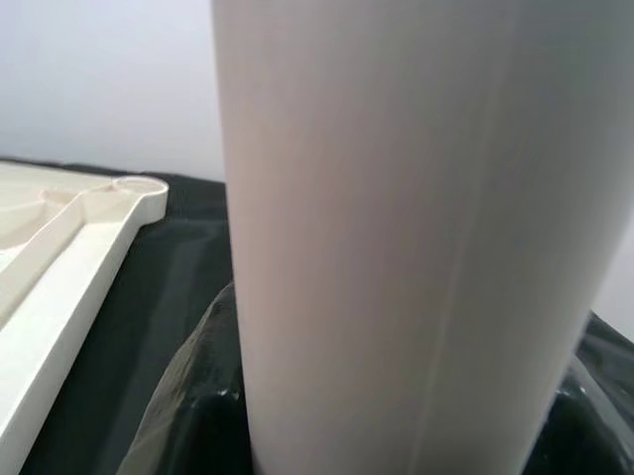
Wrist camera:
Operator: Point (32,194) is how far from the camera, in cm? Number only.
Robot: 33.8
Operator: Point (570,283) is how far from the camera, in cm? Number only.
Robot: 5.3
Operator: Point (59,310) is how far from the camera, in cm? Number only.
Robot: 23.6
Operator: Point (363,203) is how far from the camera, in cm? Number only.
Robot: 4.7
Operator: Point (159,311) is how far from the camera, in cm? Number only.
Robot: 26.8
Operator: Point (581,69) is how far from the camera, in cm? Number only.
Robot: 4.2
